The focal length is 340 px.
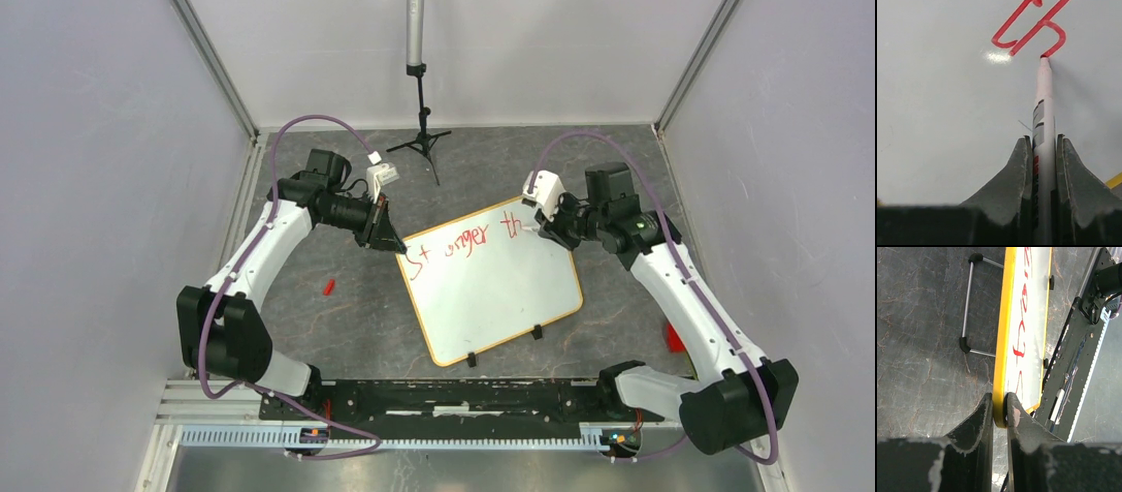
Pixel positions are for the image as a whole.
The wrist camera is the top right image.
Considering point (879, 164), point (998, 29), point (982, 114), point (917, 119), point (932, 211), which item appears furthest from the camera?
point (879, 164)

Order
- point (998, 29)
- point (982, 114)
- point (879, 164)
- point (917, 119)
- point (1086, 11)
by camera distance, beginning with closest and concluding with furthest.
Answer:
1. point (1086, 11)
2. point (998, 29)
3. point (982, 114)
4. point (917, 119)
5. point (879, 164)

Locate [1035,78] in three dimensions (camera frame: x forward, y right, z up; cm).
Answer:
(18.7, 2.1, 2.5)

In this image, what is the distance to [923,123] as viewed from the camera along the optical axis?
0.24 meters

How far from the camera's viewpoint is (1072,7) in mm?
157

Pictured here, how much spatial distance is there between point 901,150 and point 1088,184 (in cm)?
19.7

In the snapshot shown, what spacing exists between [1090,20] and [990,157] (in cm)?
11.9

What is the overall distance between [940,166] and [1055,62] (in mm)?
126

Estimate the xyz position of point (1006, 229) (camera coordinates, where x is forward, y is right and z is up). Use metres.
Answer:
(0.043, 0.001, -0.013)

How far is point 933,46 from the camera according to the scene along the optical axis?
197 mm

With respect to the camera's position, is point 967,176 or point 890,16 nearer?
point 890,16

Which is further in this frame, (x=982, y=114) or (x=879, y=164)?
(x=879, y=164)

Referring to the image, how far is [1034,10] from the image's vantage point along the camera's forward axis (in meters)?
0.16

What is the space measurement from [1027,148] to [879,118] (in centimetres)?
15.6

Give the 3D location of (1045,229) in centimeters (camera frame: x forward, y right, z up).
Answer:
(9.4, 1.3, -3.0)

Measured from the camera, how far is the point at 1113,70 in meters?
0.17

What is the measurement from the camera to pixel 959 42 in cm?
19.0

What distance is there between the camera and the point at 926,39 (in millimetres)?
196

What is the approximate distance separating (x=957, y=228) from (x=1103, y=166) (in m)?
0.19

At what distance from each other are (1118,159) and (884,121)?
0.531 ft

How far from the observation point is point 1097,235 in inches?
1.27

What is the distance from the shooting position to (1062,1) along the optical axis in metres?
0.16
